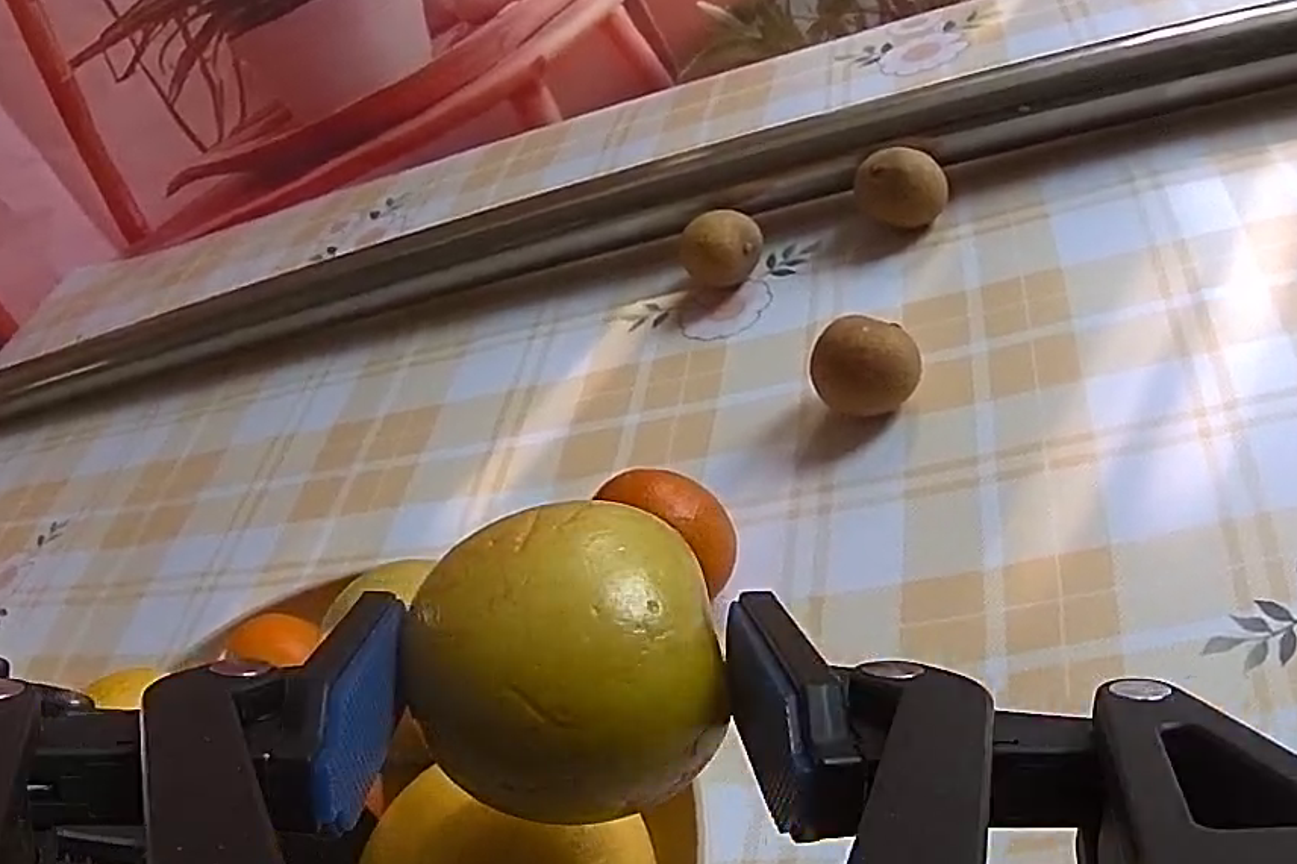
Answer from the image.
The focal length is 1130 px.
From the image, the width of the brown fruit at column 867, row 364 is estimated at 2.9 cm.
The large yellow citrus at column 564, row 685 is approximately 3.5 cm in width.
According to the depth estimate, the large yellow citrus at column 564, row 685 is 11.6 cm from the camera.
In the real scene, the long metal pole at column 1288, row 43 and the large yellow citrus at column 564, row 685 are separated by 31.9 cm, point to point.
